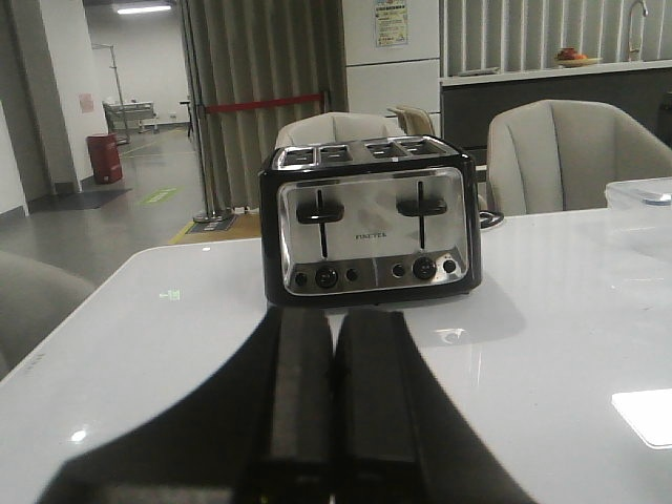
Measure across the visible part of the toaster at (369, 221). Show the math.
Physical size ≈ 25.1 cm
Opposite edges: (261, 230), (477, 213)
Apparent size = √((477 − 261)² + (230 − 213)²) = 217 px
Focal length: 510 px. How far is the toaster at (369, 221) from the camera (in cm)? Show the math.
Distance = focal length × physical size ÷ apparent size = 510 × 25.1 ÷ 217 = 59.0 cm
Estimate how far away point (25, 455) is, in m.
0.415
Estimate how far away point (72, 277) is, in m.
0.764
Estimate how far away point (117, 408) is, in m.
0.467
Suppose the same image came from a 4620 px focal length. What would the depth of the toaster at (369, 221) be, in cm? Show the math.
Distance = focal length × physical size ÷ apparent size = 4620 × 25.1 ÷ 217 = 534.4 cm
